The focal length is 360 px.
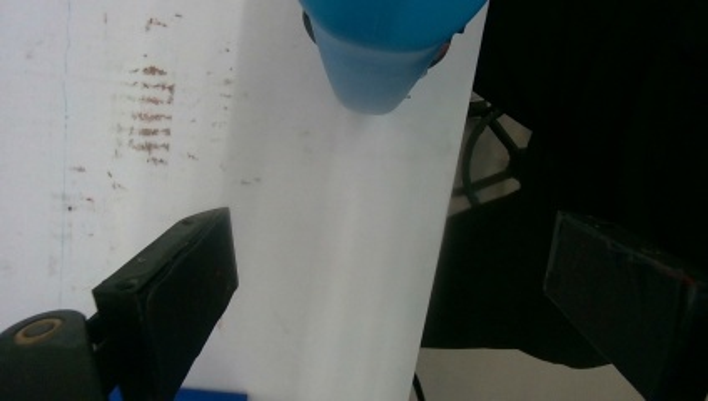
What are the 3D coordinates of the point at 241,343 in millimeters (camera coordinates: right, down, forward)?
(-122, 152, 388)

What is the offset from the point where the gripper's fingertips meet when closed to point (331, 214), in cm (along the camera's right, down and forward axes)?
(-3.4, 0.7, 27.2)

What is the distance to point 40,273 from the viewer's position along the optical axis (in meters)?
0.36

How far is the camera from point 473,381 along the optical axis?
118.1cm

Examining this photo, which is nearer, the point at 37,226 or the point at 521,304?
the point at 37,226

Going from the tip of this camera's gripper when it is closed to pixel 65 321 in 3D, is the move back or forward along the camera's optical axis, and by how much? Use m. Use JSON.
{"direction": "back", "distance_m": 0.054}

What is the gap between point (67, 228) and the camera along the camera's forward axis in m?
0.36

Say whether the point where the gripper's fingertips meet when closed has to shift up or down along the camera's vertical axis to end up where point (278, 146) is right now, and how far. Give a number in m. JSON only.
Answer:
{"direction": "up", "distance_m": 0.064}

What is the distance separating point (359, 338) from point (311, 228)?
0.14 m

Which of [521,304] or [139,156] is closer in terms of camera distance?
[139,156]

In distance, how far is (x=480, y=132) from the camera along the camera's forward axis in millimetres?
1012

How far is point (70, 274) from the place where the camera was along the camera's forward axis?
1.187 ft

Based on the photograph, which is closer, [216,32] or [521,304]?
[216,32]

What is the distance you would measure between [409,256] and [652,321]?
333mm

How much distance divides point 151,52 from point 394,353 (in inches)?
15.90

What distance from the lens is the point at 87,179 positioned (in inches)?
13.91

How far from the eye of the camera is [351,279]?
15.63 inches

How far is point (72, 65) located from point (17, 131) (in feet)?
0.27

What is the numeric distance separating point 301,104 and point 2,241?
0.32 metres

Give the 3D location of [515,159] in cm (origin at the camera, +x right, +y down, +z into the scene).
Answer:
(44.8, -11.7, 101.0)

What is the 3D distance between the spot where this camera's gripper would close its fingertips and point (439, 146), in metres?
0.27

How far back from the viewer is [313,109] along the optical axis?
1.216 feet

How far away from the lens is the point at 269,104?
364 millimetres

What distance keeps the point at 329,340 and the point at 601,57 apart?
17.91 inches

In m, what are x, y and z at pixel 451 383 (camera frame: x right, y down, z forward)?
(0.315, 0.592, 1.172)
